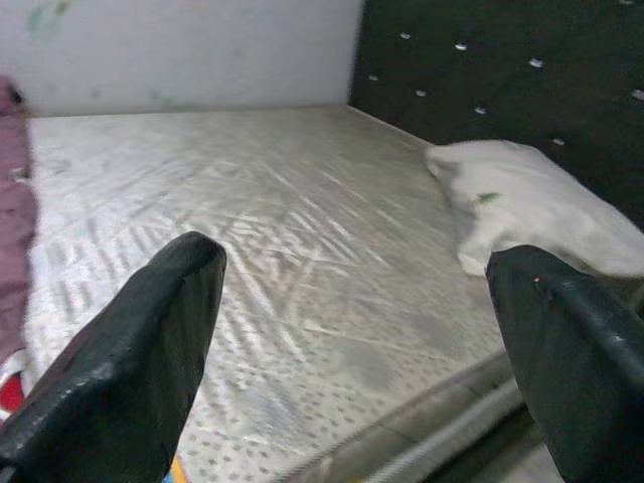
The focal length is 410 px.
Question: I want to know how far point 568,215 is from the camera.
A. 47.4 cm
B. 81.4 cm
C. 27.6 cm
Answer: B

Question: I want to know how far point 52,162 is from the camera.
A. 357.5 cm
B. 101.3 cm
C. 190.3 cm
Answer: B

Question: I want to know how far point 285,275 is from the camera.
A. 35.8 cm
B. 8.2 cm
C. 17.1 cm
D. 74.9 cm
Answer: D

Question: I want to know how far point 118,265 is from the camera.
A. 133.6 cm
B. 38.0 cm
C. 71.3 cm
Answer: C

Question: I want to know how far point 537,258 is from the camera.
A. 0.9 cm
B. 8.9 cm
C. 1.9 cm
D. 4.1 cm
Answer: B

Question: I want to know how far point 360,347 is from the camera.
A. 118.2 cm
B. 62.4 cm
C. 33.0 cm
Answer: B

